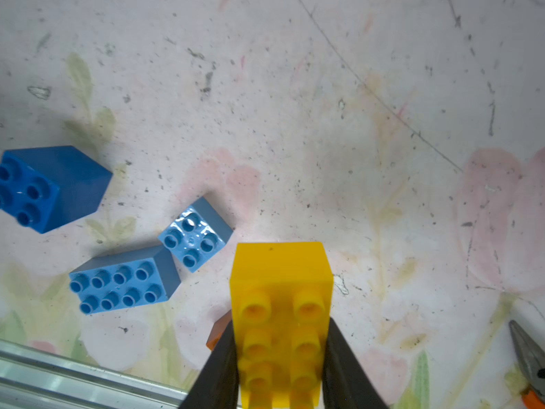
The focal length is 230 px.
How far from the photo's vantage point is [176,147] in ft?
0.501

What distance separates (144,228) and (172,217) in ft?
0.077

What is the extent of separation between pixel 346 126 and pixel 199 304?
161mm

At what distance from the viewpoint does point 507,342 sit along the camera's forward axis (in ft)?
0.566

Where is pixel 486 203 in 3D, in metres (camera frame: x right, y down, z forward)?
(0.139, -0.001, 0.147)

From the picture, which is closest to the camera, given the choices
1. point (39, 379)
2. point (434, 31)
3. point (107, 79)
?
point (434, 31)

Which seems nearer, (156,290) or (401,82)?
(401,82)

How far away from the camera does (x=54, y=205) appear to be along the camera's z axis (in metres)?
0.131

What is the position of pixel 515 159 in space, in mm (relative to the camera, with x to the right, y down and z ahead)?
(149, -25, 138)

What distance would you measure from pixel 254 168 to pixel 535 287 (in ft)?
0.689

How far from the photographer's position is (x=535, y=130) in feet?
0.437

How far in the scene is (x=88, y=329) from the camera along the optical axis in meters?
0.198

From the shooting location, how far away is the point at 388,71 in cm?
13.1

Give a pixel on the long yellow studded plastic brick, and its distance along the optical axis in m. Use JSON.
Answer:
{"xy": [278, 270], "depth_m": 0.074}

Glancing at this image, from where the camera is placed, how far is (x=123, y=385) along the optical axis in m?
0.212

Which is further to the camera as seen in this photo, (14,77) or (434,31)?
(14,77)

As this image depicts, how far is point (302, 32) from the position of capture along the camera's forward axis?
0.425ft

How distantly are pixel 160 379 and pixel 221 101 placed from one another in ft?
0.730
